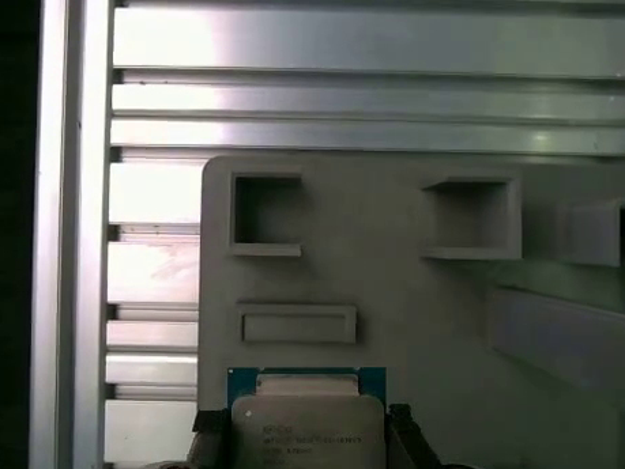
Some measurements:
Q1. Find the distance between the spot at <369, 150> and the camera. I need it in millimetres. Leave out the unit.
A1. 276

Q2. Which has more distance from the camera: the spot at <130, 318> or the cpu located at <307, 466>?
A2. spot at <130, 318>

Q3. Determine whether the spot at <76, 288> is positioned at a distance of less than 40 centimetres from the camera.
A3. yep

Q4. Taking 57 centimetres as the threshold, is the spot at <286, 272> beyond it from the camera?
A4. nope

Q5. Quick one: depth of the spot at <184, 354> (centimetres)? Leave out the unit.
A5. 27.0

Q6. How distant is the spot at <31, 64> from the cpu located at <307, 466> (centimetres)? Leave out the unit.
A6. 117.6

